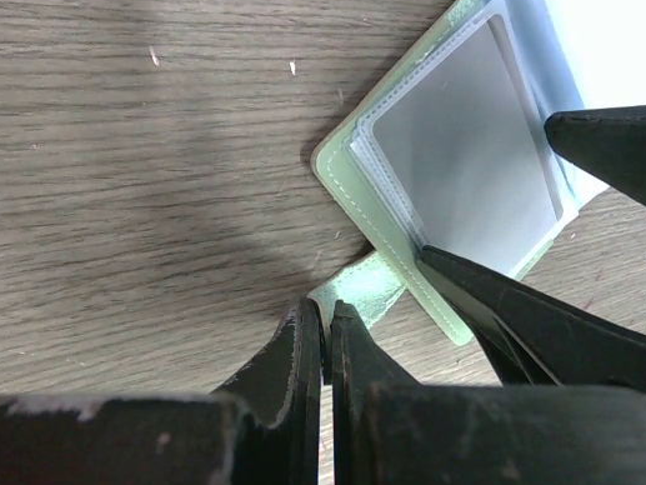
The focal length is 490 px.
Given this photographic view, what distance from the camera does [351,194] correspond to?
0.472 ft

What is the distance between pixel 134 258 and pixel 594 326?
0.357 ft

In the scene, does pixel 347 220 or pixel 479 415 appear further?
pixel 347 220

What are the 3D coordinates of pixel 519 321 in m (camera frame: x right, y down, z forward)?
(0.047, 0.019, 0.115)

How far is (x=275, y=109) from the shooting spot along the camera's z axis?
13.0 centimetres

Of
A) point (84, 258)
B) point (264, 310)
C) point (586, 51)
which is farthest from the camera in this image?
point (586, 51)

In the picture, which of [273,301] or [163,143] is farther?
[273,301]

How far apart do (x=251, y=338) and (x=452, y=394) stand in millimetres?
120

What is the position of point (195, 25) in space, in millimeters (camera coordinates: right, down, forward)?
(-30, -50, 115)

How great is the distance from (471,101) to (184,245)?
97 mm

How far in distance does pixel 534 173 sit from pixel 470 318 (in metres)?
0.064

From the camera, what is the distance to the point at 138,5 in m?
0.109

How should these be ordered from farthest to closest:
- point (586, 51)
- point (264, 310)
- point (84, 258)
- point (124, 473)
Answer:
point (586, 51), point (264, 310), point (84, 258), point (124, 473)

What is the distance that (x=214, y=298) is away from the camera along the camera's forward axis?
0.454 ft

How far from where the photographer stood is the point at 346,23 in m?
0.132

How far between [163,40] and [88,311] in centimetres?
6.8

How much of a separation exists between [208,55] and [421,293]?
0.101 meters

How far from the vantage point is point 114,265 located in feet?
0.405

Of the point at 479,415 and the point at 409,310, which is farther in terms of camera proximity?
the point at 409,310

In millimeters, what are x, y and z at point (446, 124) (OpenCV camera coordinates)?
(38, -36, 150)

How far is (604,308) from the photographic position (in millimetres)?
234

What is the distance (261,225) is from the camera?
0.454 ft

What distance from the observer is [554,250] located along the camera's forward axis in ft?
0.665
